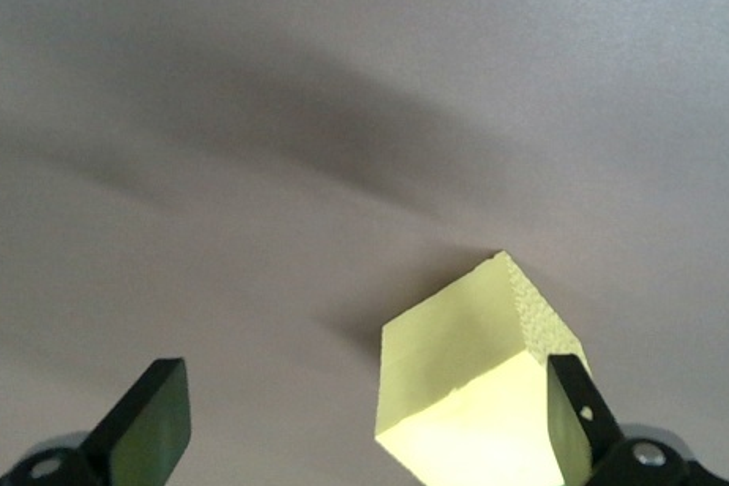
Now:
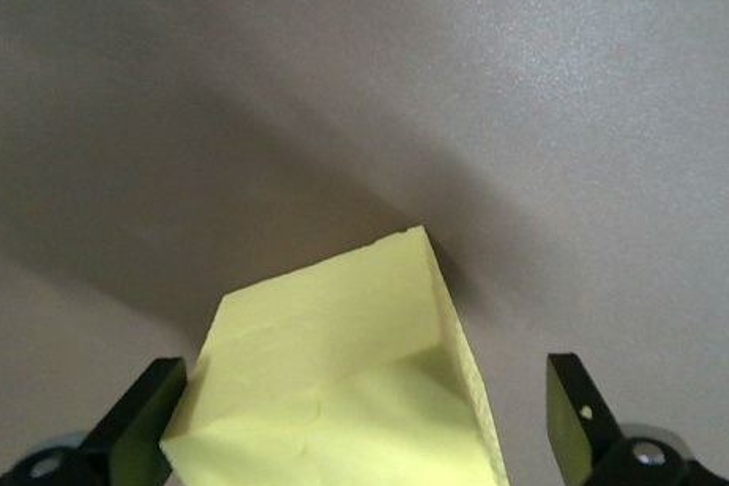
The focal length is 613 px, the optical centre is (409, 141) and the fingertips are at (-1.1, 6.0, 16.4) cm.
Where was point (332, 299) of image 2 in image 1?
[453, 321]
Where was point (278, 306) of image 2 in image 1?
[423, 329]
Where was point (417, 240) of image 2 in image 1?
[502, 264]
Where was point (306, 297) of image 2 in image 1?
[438, 321]
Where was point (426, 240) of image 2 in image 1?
[510, 262]
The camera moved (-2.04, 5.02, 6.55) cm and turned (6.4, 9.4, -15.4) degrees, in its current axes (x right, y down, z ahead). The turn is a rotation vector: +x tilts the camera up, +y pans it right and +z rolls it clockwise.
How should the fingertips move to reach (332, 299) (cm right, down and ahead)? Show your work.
Match in image 1: (453, 321)
Lens distortion: small
Corrected for the turn = (453, 321) rotated by (-6.4, -9.4, 15.4) degrees = (292, 391)
Disparity in y = 391 - 299 = 92 px
Pixels from centre = 391 - 141 = 250 px
Depth = (focal length * move down - pixels from centre * move ahead) / disparity = (613 * 5.02 - 250 * 6.55) / 92 = (3077.26 - 1637.5) / 92 = 1439.76 / 92 = 15.6 cm
Right of the camera = (x - centre x) * depth / focal length = (332 - 409) * 15.6 / 613 = -2.0 cm
Down from the camera = (y - centre y) * depth / focal length = (299 - 141) * 15.6 / 613 = 4.0 cm
From the fingertips = (right, down, depth) - fingertips = (-2.0, 4.0, 15.6) - (-1.1, 6.0, 16.4) = (-0.9, -2.0, -0.8) cm
If I closed now, would that point be between the fingertips? no
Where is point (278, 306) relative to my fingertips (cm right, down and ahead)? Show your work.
Match in image 1: (423, 329)
Lens distortion: small
Corrected for the turn = (423, 329) rotated by (-6.4, -9.4, 15.4) degrees = (258, 393)
Disparity in y = 393 - 306 = 87 px
Pixels from centre = 393 - 141 = 252 px
Depth = (focal length * move down - pixels from centre * move ahead) / disparity = (613 * 5.02 - 252 * 6.55) / 87 = (3077.26 - 1650.6) / 87 = 1426.66 / 87 = 16.4 cm
Right of the camera = (x - centre x) * depth / focal length = (278 - 409) * 16.4 / 613 = -3.5 cm
Down from the camera = (y - centre y) * depth / focal length = (306 - 141) * 16.4 / 613 = 4.4 cm
From the fingertips = (right, down, depth) - fingertips = (-3.5, 4.4, 16.4) - (-1.1, 6.0, 16.4) = (-2.4, -1.6, 0.0) cm
If I closed now, would that point be between the fingertips? maybe
